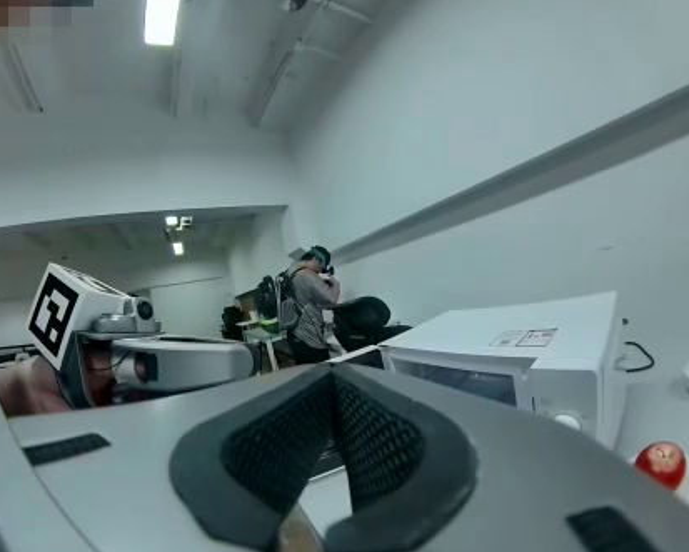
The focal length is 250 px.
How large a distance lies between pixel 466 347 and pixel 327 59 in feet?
8.45

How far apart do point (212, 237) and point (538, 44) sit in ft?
16.74

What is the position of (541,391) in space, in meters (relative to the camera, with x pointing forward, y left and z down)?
(0.257, -0.240, 0.147)

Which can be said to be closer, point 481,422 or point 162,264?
point 481,422

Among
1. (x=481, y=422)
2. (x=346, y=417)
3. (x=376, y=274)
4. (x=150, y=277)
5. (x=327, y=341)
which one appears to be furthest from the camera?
(x=150, y=277)

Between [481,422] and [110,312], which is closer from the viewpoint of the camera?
[481,422]

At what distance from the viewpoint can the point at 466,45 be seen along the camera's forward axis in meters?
0.98

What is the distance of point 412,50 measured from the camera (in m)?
1.24

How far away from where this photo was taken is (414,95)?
1350 mm

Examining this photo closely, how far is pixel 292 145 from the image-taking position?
271.9 cm

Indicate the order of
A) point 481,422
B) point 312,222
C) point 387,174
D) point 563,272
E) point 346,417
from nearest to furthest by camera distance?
1. point 481,422
2. point 346,417
3. point 563,272
4. point 387,174
5. point 312,222

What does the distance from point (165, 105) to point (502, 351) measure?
3.34 metres

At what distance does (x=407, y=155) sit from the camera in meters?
1.53

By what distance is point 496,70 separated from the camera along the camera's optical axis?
0.92 meters

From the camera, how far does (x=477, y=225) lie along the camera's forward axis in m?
1.38

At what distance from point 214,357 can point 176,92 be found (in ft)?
9.47

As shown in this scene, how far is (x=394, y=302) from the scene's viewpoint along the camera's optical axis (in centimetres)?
210.6

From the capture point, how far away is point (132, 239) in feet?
12.38

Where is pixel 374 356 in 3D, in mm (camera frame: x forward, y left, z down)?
(558, -67, 180)

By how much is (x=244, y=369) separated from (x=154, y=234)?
5200mm

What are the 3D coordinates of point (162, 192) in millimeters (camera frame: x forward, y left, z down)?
(1992, 1737, -756)

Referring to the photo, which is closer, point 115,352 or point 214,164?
point 115,352

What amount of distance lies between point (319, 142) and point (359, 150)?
0.64 meters
